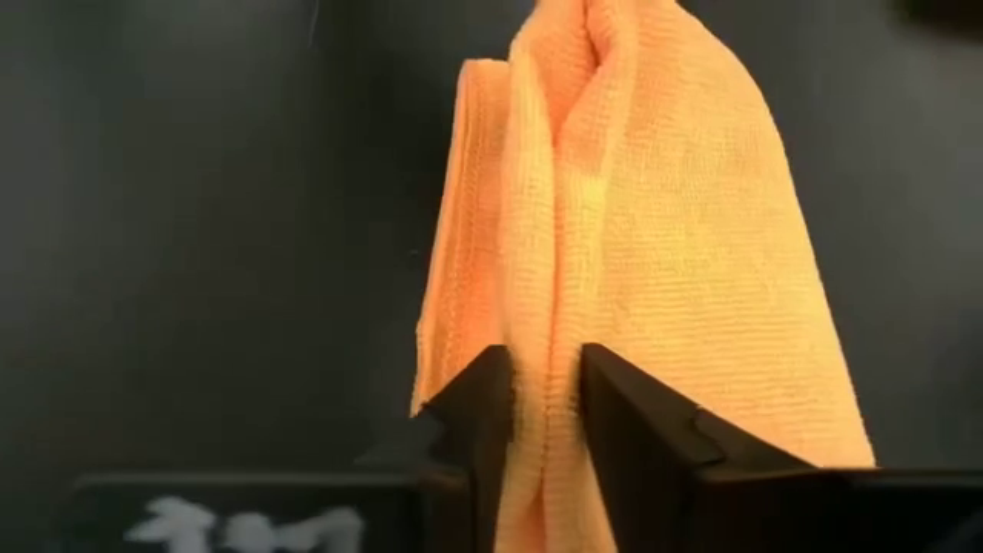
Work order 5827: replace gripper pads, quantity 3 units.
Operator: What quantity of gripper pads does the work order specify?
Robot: 3 units
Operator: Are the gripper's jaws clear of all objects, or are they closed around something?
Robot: Closed around something
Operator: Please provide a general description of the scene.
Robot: A wrist-mounted or hand-held camera looks down at an orange, ribbed cloth against a dark surface. Two black gripper jaws at the bottom of the view pinch a gathered section of the cloth. Blurred white markings are visible on a black part at the lower left.
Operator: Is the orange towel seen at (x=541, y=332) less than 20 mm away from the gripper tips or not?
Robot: Yes
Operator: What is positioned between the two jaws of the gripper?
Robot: A bunched part of an orange cloth
